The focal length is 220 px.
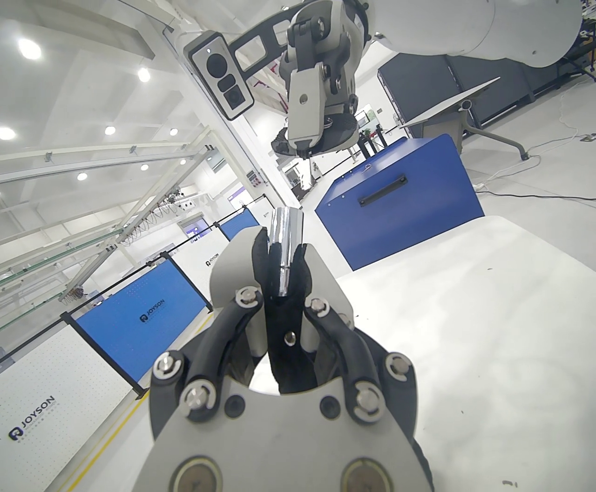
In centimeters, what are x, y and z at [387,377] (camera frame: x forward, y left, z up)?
(6.9, -3.2, -4.0)

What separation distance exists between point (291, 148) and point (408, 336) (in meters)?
0.377

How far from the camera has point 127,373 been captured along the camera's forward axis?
2748 mm

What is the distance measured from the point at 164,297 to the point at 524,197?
4147mm

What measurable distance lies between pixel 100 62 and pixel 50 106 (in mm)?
1007

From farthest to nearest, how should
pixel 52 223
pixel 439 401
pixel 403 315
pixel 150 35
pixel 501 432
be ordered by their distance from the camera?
1. pixel 52 223
2. pixel 150 35
3. pixel 403 315
4. pixel 439 401
5. pixel 501 432

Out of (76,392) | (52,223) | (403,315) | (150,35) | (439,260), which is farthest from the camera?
(52,223)

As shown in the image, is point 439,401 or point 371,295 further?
point 371,295

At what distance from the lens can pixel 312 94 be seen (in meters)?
0.130

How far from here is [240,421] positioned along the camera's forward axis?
57 mm

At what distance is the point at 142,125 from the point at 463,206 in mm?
5921

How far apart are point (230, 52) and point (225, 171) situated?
676.1 centimetres

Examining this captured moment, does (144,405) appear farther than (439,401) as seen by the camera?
Yes

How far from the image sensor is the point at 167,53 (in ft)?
12.201

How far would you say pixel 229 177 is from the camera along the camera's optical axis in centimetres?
642.9

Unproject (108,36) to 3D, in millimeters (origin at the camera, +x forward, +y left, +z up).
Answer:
(2945, 2629, 3166)

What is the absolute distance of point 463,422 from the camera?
229 millimetres

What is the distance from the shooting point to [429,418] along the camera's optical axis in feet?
0.831

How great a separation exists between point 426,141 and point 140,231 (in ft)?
22.209

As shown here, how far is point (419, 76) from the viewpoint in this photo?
3040 mm

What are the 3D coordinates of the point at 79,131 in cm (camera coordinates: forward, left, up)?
(366.5, 362.5, 208.7)

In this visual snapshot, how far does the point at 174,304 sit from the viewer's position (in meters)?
3.406

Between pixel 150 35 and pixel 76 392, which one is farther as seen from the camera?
pixel 150 35
